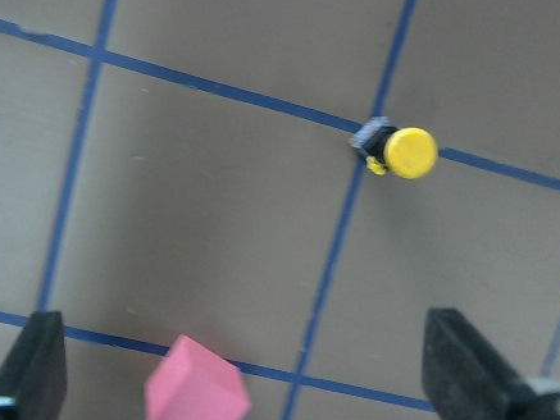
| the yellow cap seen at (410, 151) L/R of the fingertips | right |
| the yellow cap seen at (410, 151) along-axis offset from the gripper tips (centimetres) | 29.0 |
